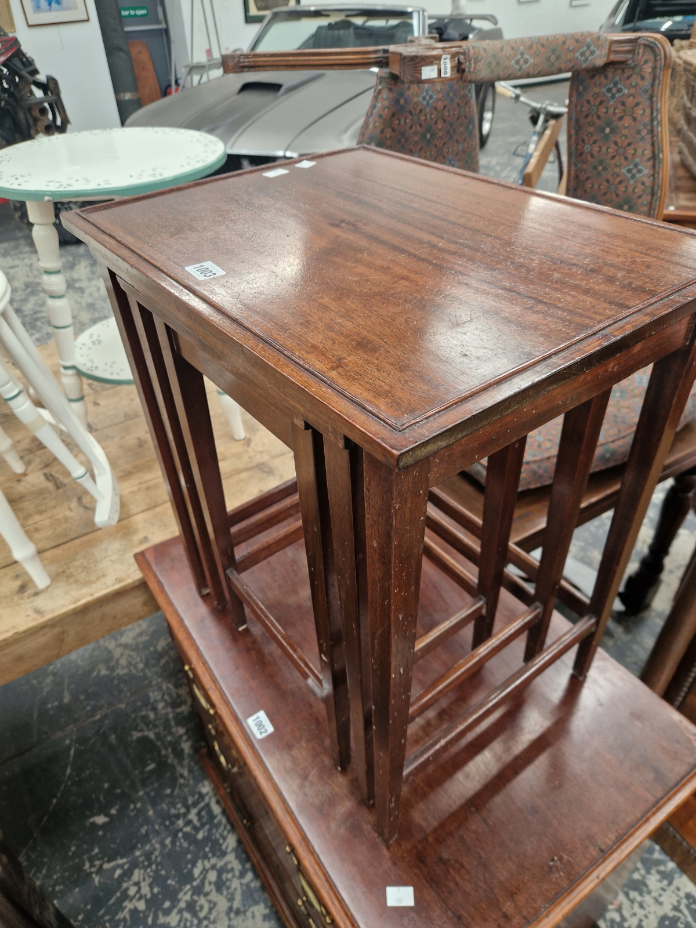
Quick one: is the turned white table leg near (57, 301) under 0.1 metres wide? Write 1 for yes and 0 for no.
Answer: 1
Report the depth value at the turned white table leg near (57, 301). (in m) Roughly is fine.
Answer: The distance between the camera and the turned white table leg near (57, 301) comes out to 1.8 metres.
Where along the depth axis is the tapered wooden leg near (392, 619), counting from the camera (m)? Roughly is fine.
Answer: The tapered wooden leg near (392, 619) sits 0.9 metres from the camera.
